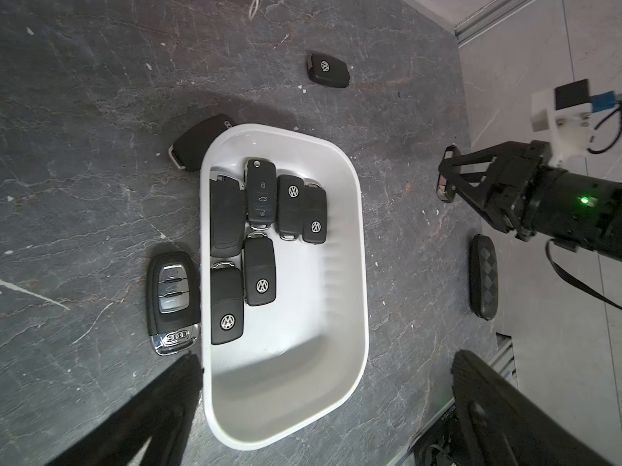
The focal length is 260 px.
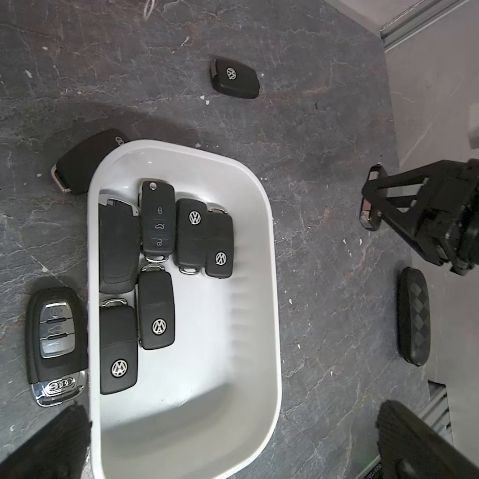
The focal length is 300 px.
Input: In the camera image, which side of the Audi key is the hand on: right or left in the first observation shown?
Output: Right
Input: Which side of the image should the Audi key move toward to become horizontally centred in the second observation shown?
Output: Right
